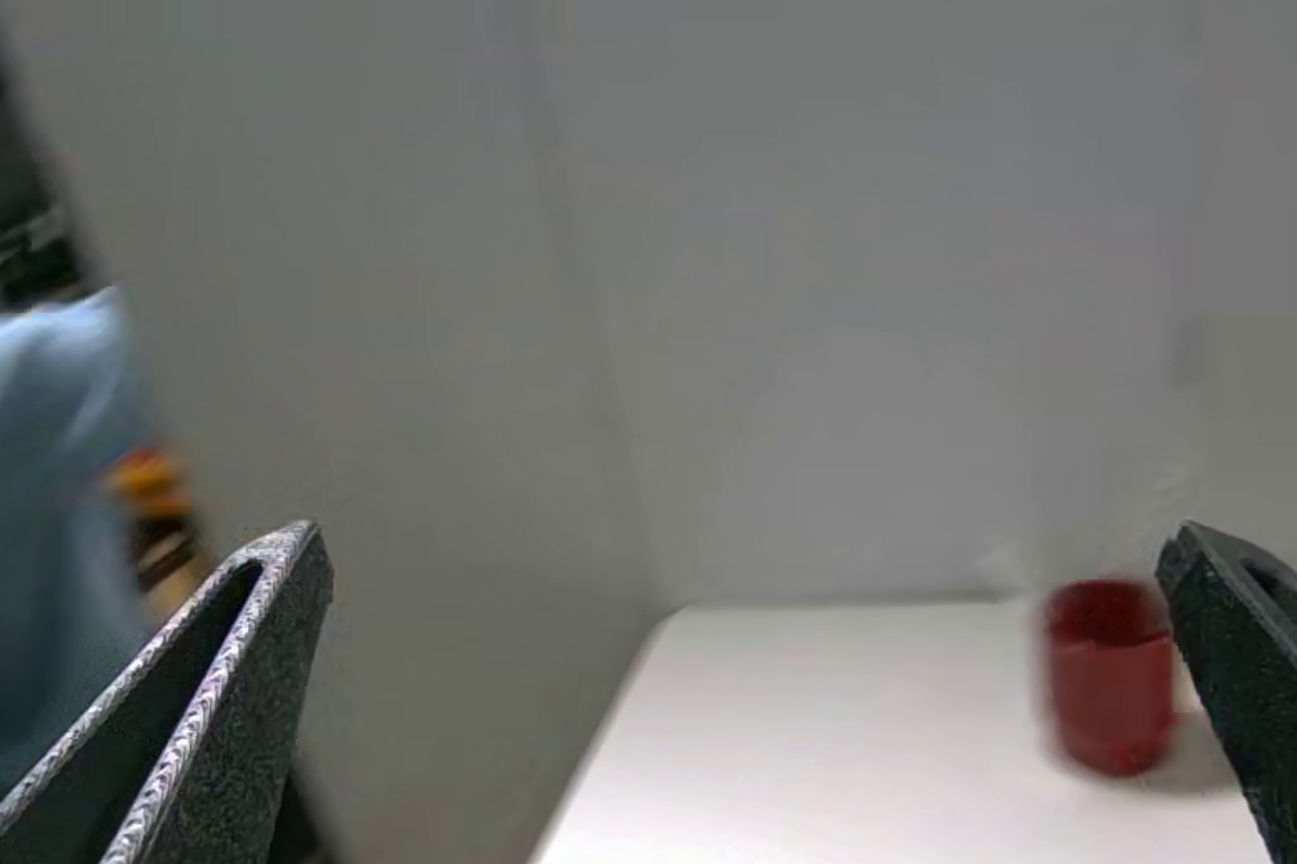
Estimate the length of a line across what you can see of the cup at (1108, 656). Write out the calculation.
Actual size ≈ 11.2 cm
Edge pixels: (1105, 580), (1114, 778)
Apparent size = sqrt((1114 - 1105)^2 + (778 - 580)^2) = 198 px
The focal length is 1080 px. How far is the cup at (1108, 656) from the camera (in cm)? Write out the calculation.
Distance from the camera = focal length * actual size / apparent size = 1080 * 11.2 / 198 = 61.1 cm
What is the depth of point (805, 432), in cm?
78.5
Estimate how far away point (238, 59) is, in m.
0.761
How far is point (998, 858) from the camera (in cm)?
56.4
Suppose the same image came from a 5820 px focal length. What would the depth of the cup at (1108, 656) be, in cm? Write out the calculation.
Distance from the camera = focal length * actual size / apparent size = 5820 * 11.2 / 198 = 329.2 cm
